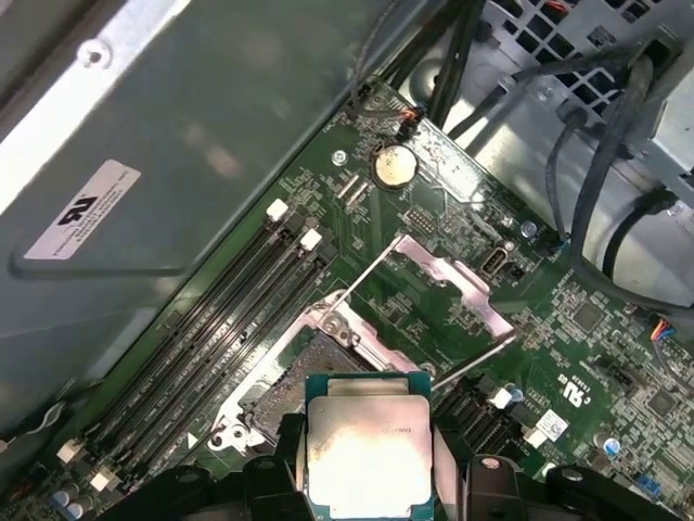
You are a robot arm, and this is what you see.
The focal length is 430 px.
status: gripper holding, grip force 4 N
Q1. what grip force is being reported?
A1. The reported grip force is 4 N.

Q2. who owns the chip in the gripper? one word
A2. Unknown

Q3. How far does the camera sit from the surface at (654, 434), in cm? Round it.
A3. 22

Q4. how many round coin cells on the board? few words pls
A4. Just one

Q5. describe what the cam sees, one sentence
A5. A black gripper holds a processor in front of an open socket on a green motherboard inside a metal chassis, with memory slots and black cables nearby.

